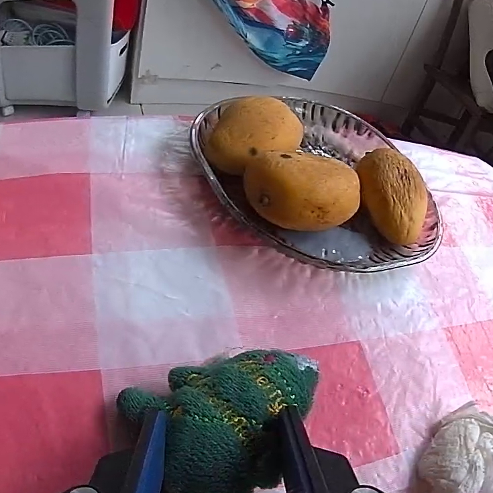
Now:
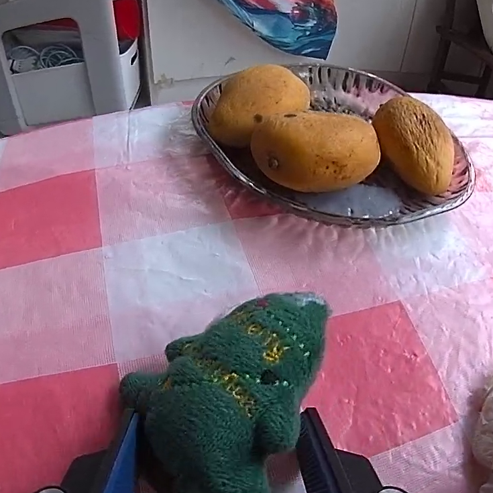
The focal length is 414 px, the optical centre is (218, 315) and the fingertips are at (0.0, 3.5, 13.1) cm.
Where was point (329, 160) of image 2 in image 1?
[315, 205]
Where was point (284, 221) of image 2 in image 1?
[263, 253]
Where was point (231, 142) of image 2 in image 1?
[223, 168]
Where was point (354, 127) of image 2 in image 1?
[341, 175]
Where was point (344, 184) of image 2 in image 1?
[324, 227]
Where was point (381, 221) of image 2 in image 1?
[351, 267]
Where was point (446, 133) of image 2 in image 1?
[422, 189]
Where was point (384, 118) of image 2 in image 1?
[368, 167]
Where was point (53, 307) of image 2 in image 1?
[41, 307]
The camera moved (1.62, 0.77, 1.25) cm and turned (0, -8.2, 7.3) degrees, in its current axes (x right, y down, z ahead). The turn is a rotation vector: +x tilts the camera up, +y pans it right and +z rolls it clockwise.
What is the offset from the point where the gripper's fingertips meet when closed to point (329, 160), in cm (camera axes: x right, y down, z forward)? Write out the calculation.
Match in image 1: (315, 205)
Lens distortion: too large to triangulate
Estimated depth: about 16.2 cm
Right of the camera: about 4.7 cm
Down from the camera: about -6.6 cm
Offset = (right, down, depth) - fingertips = (4.7, -6.6, 16.2) - (0.0, 3.5, 13.1) = (4.7, -10.1, 3.1) cm
Between the fingers? no
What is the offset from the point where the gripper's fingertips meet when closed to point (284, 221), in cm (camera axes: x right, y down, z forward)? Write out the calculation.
Match in image 1: (263, 253)
Lens distortion: small
Corrected for the turn = (263, 253) rotated by (0, 8.2, -7.3) degrees = (316, 242)
Shift in x = 316 - 284 = 32 px
Pixels from centre = 316 - 218 = 98 px
Depth = (focal length * move right - pixels from centre * move ahead) / shift = (414 * 1.62 - 98 * 1.25) / 32 = (670.68 - 122.5) / 32 = 548.18 / 32 = 17.1 cm
Right of the camera = (x - centre x) * depth / focal length = (284 - 218) * 17.1 / 414 = 2.7 cm
Down from the camera = (y - centre y) * depth / focal length = (221 - 315) * 17.1 / 414 = -3.9 cm
Offset = (right, down, depth) - fingertips = (2.7, -3.9, 17.1) - (0.0, 3.5, 13.1) = (2.7, -7.4, 4.0) cm
Between the fingers? no
